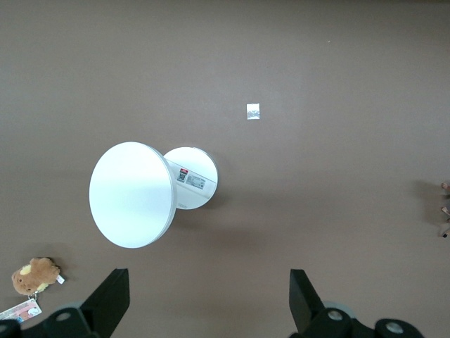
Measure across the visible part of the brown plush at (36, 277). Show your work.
Real size ~ 5.6 cm
Edge pixels: (27, 265), (44, 288)
Apparent size = sqrt((44 - 27)**2 + (288 - 265)**2) = 29 px
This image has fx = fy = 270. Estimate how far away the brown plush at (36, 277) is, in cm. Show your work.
Distance = focal length * real size / apparent size = 270 * 5.6 / 29 = 52.1 cm
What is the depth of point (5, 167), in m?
0.534
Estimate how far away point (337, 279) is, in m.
0.566
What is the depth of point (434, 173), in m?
0.544
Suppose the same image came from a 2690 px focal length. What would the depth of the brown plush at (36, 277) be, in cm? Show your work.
Distance = focal length * real size / apparent size = 2690 * 5.6 / 29 = 519.4 cm
